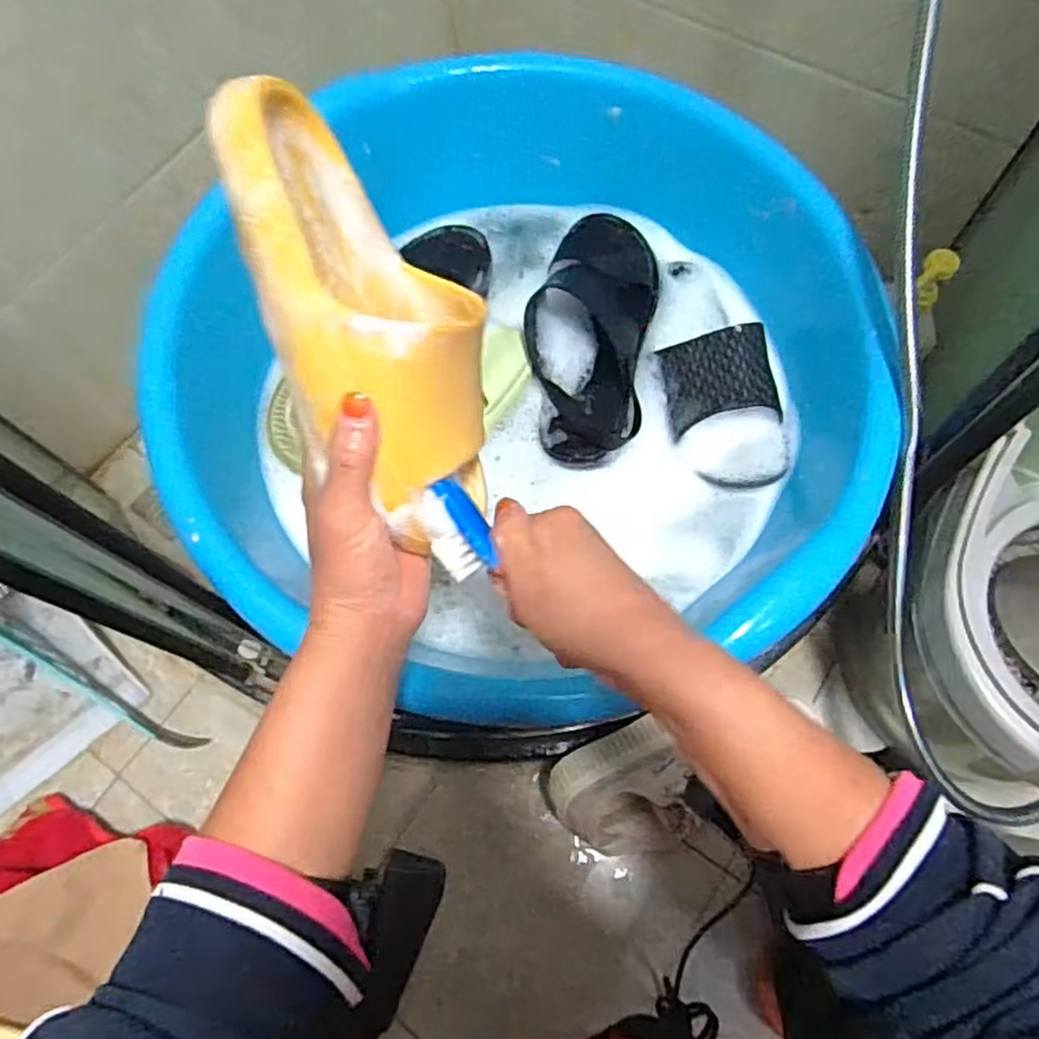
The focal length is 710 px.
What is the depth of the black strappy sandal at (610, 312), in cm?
65.6
